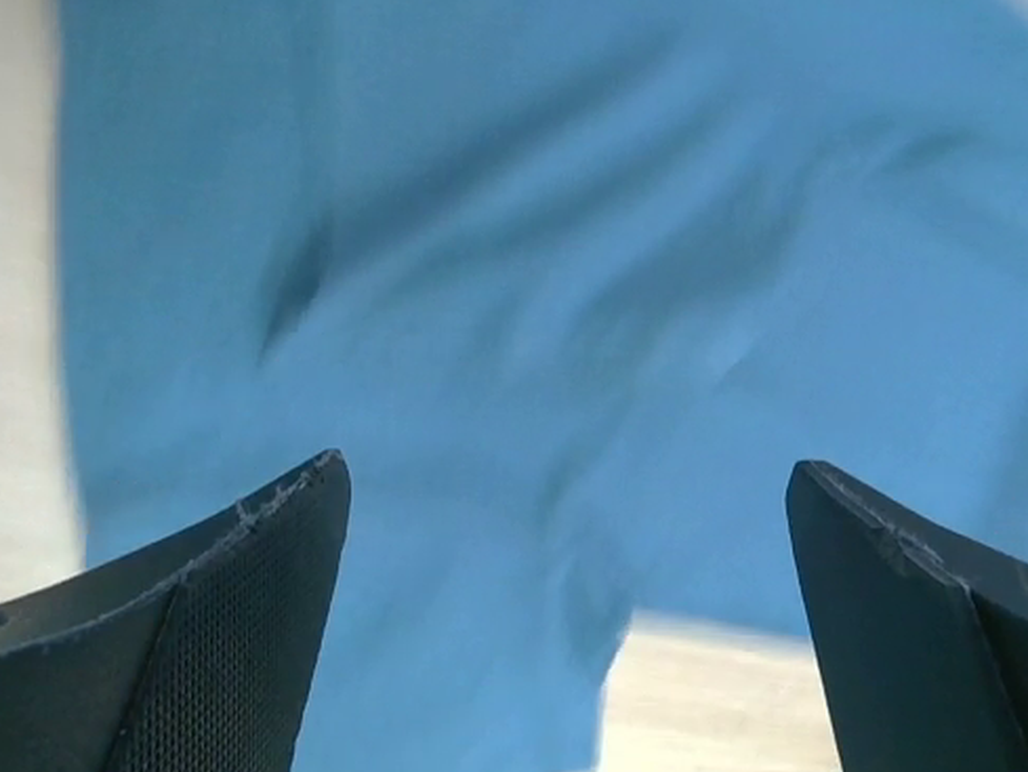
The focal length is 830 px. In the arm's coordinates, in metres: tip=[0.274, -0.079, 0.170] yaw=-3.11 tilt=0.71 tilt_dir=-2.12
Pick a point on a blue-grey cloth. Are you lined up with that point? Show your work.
Blue-grey cloth: pixel (583, 196)
Going straight down, the gripper lands at: (378, 297)
Gap right in the picture ≈ 0.079 m
Gap up in the picture ≈ 0.032 m
Picture right, in the arm's axes = (cos(yaw), sin(yaw)) = (cos(-3.11), sin(-3.11)) = (-1.000, -0.032)
Picture up, in the arm's axes = (-sin(yaw), cos(yaw)) = (0.032, -1.000)
Move = gap right × picture right + gap up × picture up = 0.079 × (-1.000, -0.032) + 0.032 × (0.032, -1.000) = (-0.078, -0.035) m
Goal = tip + move = (0.274, -0.079) + (-0.078, -0.035) = (0.196, -0.114) m
Distance to move = √((-0.078)² + (-0.035)²) = 0.085 m
Lined up (within 0.02 m)? 0.085 ≥ 0.02, so no
